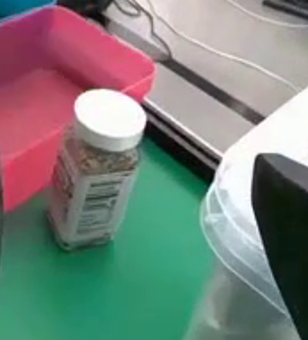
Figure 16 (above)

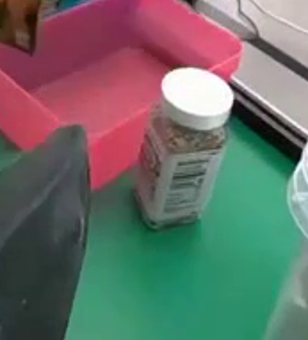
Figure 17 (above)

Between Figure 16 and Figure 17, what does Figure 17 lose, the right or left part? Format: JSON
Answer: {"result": "right"}
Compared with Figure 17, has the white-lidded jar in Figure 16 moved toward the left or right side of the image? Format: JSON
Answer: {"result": "left"}
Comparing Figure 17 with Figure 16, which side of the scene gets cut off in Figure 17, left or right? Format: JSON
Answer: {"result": "right"}
